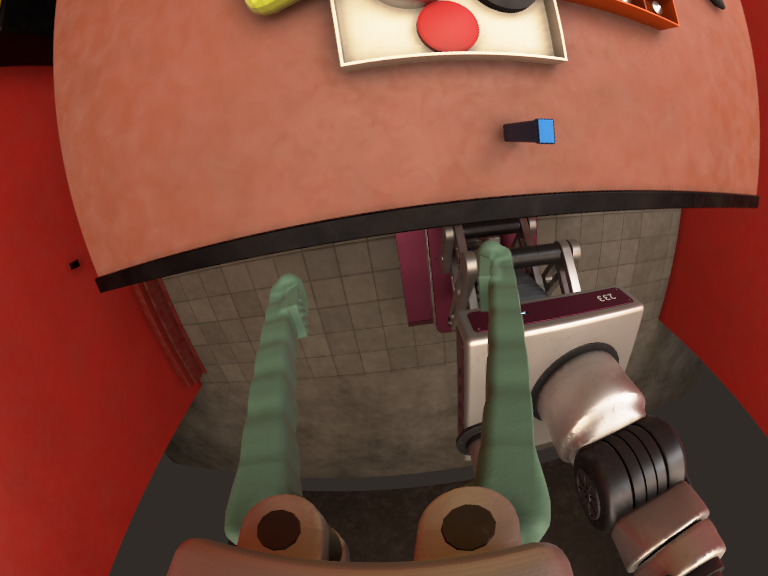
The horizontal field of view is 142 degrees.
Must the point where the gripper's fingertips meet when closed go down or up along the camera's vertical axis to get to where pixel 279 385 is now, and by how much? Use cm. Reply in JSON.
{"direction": "down", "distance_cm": 3.7}

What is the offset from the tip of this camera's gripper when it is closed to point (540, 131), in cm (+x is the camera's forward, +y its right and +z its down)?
(5.4, 13.6, -13.2)

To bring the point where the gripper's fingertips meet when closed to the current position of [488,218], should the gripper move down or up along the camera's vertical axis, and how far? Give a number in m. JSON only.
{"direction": "up", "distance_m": 0.078}

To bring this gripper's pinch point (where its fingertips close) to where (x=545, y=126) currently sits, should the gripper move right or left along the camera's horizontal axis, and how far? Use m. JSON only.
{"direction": "right", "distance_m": 0.141}

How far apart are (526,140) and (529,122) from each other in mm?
21

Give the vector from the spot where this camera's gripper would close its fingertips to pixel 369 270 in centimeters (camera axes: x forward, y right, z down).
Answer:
(114.5, -6.5, -6.8)

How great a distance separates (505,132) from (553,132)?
8.9cm

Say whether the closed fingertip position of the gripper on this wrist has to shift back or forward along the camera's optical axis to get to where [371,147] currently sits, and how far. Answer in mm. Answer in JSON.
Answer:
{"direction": "forward", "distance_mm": 155}

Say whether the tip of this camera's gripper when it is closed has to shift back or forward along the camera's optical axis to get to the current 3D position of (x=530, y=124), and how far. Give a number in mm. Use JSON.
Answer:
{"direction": "forward", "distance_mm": 65}

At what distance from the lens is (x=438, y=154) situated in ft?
1.09

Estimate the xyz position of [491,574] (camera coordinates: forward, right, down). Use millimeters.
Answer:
(24, 13, 33)

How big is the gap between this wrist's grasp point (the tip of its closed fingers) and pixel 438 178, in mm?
218

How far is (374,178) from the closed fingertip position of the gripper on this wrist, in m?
0.21

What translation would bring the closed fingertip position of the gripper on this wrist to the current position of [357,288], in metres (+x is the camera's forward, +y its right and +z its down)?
(1.183, -0.119, 0.009)

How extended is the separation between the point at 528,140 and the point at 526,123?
0.02 meters

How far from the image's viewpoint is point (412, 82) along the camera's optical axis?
0.29 m

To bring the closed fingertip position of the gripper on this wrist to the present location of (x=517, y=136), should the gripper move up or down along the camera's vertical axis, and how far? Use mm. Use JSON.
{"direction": "up", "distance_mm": 151}

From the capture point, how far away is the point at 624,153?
314mm

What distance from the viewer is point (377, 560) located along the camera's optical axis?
1630 mm

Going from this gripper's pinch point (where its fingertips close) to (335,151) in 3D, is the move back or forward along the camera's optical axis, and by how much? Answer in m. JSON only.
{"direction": "forward", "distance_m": 0.157}
